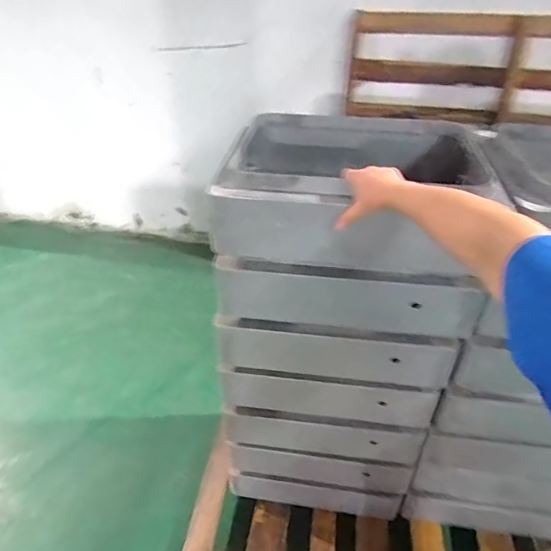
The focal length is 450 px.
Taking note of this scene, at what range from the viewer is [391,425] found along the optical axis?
3.112 ft

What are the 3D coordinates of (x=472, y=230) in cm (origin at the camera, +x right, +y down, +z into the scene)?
(19.3, -4.4, 43.7)

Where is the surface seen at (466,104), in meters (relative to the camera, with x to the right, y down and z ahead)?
(0.760, -0.679, 1.774)

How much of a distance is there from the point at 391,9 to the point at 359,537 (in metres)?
1.631

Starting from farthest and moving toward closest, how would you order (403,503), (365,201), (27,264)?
(27,264), (403,503), (365,201)

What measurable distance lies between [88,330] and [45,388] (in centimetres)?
36.8

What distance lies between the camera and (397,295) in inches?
29.04

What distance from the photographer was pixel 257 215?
698 mm

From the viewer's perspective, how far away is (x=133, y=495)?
1.329 meters

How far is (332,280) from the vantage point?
0.742 meters

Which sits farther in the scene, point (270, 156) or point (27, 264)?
point (27, 264)

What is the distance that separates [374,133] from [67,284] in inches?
66.79

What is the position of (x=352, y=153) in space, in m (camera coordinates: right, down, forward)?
(0.166, -0.265, 0.963)

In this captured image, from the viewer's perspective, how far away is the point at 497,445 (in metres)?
0.948

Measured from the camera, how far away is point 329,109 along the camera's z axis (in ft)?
6.125

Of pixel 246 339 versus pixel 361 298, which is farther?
pixel 246 339

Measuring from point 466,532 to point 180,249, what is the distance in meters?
1.805

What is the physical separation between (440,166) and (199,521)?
105.8 cm

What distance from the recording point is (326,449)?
1012 millimetres

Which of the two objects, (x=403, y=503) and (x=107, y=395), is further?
(x=107, y=395)

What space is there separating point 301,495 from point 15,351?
1304mm

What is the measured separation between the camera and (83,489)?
4.455 feet

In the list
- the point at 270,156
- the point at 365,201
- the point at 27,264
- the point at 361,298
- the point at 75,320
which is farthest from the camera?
the point at 27,264
